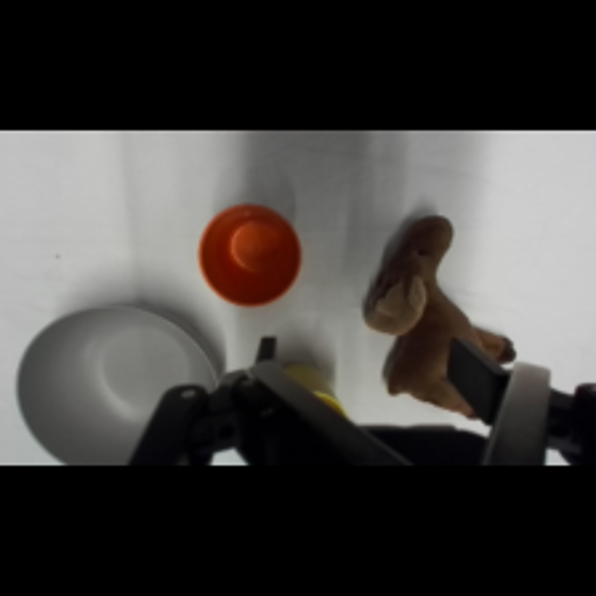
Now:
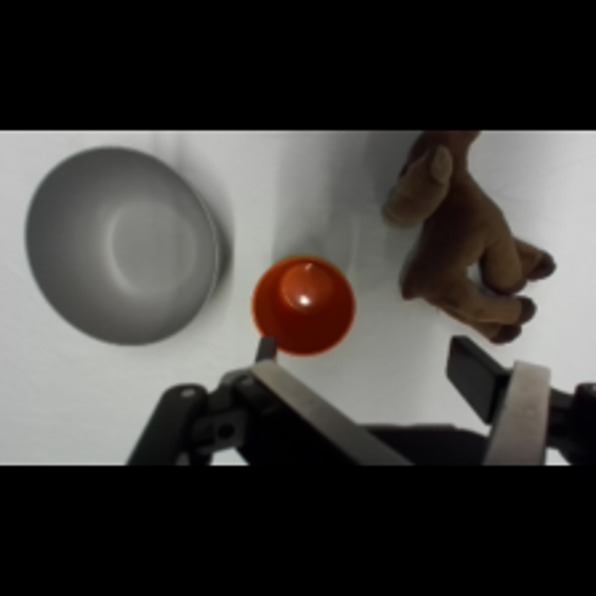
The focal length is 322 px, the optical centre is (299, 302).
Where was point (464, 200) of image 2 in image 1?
[437, 317]
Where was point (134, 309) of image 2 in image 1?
[132, 428]
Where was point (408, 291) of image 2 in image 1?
[393, 388]
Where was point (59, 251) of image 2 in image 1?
[50, 394]
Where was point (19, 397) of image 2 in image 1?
out of view
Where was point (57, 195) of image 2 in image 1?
[44, 349]
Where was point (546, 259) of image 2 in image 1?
[508, 348]
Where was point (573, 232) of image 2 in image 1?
[527, 317]
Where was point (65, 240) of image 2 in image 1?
[54, 381]
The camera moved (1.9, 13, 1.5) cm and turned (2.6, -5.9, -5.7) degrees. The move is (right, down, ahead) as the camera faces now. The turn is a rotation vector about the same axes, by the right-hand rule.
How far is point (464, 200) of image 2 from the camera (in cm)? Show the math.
In image 1: (437, 317)
Lens distortion: small
Corrected for the turn = (437, 317) rotated by (-2.6, 5.9, 5.7) degrees = (476, 349)
Shift in y = 349 − 200 = 149 px
Pixels from centre = 349 − 302 = 47 px
Depth = (focal length × move down − pixels from centre × move ahead) / shift = (322 × 13 − 47 × 1.5) / 149 = (4186 − 70.5) / 149 = 4115.5 / 149 = 27.6 cm
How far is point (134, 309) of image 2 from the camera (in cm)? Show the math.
In image 1: (132, 428)
Lens distortion: small
Corrected for the turn = (132, 428) rotated by (-2.6, 5.9, 5.7) degrees = (158, 423)
Shift in y = 423 − 309 = 114 px
Pixels from centre = 423 − 302 = 121 px
Depth = (focal length × move down − pixels from centre × move ahead) / shift = (322 × 13 − 121 × 1.5) / 114 = (4186 − 181.5) / 114 = 4004.5 / 114 = 35.1 cm
